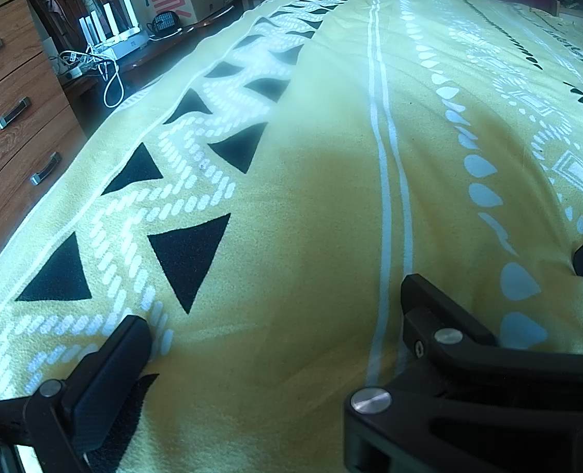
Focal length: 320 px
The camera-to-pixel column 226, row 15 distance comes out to 1174 millimeters.
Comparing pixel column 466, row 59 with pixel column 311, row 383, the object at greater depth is pixel column 466, row 59.
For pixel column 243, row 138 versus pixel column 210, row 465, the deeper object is pixel column 243, row 138.
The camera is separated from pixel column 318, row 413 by 89 millimeters.
